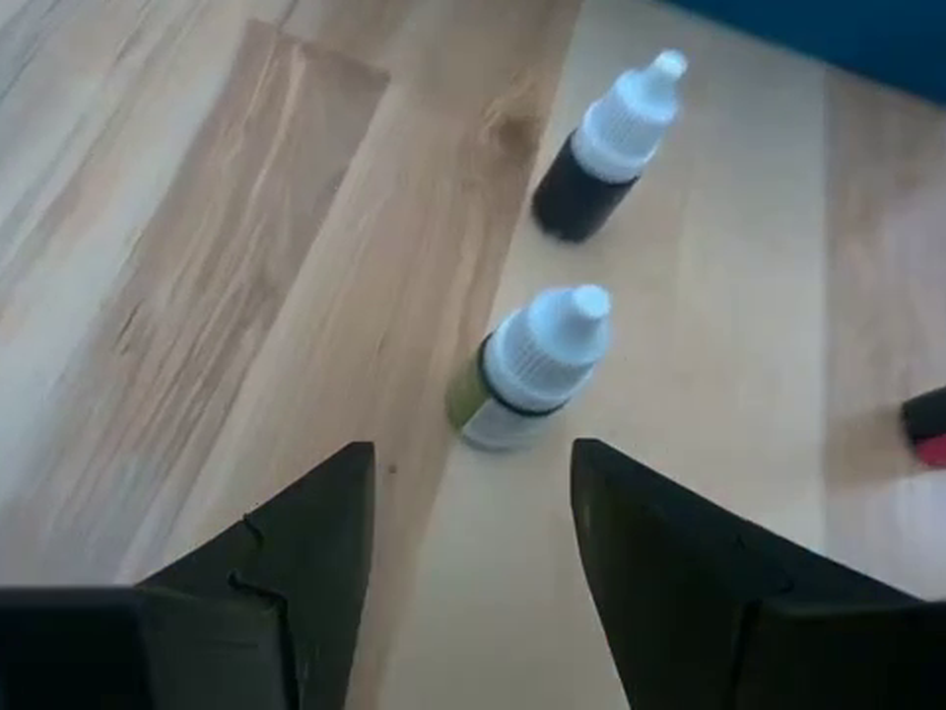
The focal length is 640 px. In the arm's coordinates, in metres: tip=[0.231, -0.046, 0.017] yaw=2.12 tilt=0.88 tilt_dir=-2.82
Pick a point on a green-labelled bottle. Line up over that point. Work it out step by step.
Green-labelled bottle: at (529, 369)
Going straight down, the gripper lands at: (440, 508)
Gap right in the image ≈ 0.005 m
Gap up in the image ≈ 0.014 m
Image right, in the arm's axes = (cos(yaw), sin(yaw)) = (cos(2.12), sin(2.12)) = (-0.522, 0.853)
Image up, in the arm's axes = (-sin(yaw), cos(yaw)) = (-0.853, -0.522)
Move = gap right * image right + gap up * image up = 0.005 * (-0.522, 0.853) + 0.014 * (-0.853, -0.522) = (-0.015, -0.003) m
Goal = tip + move = (0.231, -0.046) + (-0.015, -0.003) = (0.216, -0.049) m
Length of the move = sqrt((-0.015)^2 + (-0.003)^2) = 0.015 m
Lined up to begin with (within 0.02 m)? 0.015 < 0.02, so yes
